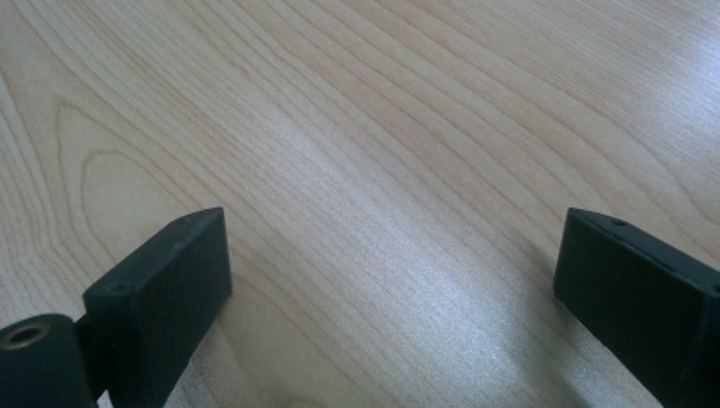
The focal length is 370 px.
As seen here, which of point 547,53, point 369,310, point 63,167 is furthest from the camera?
point 547,53

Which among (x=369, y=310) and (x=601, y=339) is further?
(x=369, y=310)

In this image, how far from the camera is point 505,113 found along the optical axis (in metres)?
0.127

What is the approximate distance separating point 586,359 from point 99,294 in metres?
0.105

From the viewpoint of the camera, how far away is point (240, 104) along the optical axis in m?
0.129

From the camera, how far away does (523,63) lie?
13.8 cm

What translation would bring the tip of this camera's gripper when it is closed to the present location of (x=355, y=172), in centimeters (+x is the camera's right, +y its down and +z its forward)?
(-1.0, -1.6, 0.4)

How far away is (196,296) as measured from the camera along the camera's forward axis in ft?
0.236

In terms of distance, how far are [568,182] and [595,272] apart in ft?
0.157

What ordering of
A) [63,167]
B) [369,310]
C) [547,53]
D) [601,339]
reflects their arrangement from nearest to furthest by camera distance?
[601,339], [369,310], [63,167], [547,53]

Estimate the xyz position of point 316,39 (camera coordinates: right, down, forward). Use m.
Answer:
(-0.017, -0.064, 0.144)

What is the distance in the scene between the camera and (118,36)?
0.146 meters

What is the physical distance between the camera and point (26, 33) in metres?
0.147

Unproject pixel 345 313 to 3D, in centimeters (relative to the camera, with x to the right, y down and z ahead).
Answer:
(-0.4, 2.9, 9.6)

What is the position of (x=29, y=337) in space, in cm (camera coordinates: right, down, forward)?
(-4.6, 1.8, 5.1)

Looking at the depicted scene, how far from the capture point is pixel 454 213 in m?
0.110

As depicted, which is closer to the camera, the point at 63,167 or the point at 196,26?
the point at 63,167

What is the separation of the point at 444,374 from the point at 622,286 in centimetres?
4.4

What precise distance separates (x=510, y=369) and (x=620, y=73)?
0.381 ft

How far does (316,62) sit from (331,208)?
62mm

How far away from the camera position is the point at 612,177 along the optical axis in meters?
0.115

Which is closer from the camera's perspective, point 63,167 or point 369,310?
point 369,310

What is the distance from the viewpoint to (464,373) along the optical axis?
9.0cm

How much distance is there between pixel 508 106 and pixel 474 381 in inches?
3.54

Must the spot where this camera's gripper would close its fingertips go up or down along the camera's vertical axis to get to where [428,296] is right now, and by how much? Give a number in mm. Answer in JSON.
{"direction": "down", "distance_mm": 18}

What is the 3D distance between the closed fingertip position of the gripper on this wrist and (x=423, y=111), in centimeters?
4.3

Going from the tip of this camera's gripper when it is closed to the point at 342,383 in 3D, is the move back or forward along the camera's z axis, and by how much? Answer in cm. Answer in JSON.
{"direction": "back", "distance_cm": 2.3}
